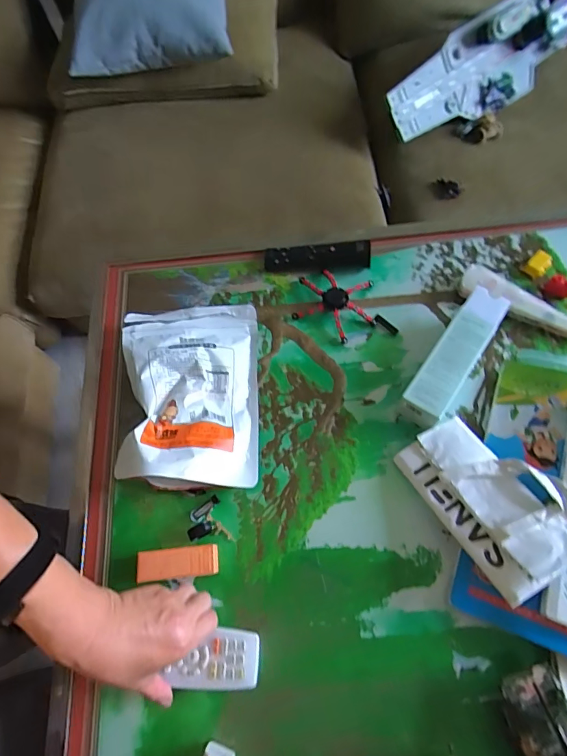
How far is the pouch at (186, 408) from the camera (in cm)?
52.2
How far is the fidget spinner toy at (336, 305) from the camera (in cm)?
58.4
